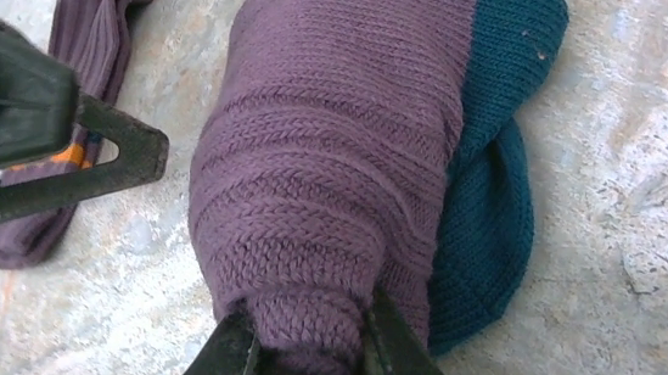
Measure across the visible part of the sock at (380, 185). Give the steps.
Physical size ≈ 7.1 cm
Edges: (194, 155), (530, 209)
Size in the image = sqrt((530 - 194)^2 + (209 - 155)^2) = 340 px
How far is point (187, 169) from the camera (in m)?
0.19
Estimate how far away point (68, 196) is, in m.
0.15
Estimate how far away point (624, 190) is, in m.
0.10
